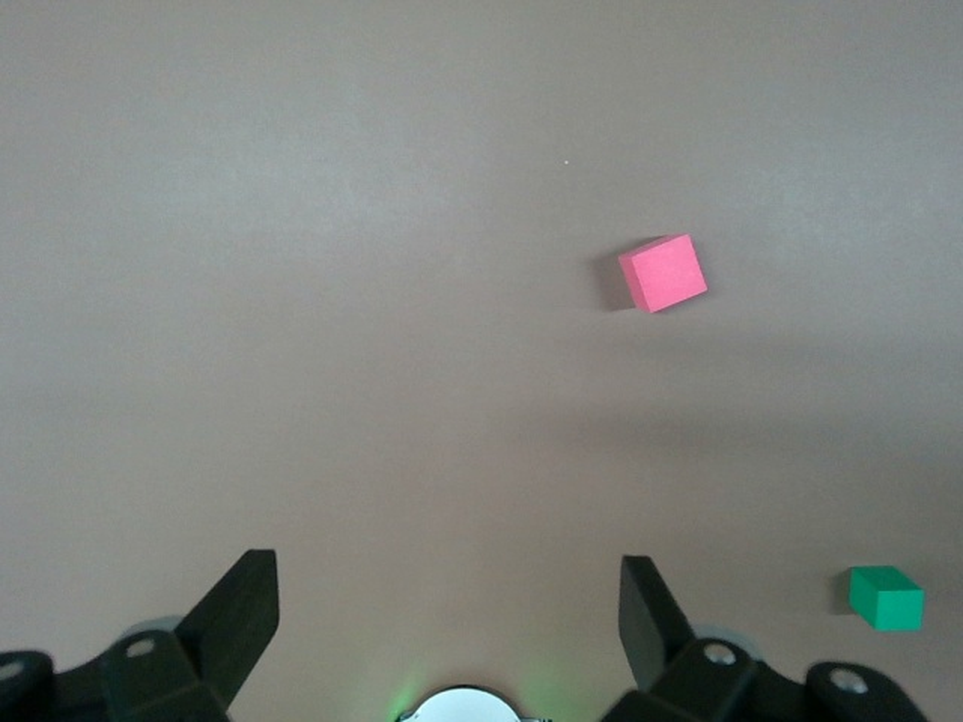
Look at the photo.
<question>From the camera's view, the pink cube @ x=664, y=274 is not on which side of the green cube @ x=888, y=600: left or right?</question>
<answer>right</answer>
<question>For a person standing where the camera is and facing the same way, which hand, right or left, is nearer to the pink cube @ x=664, y=274?</question>
<answer>right</answer>
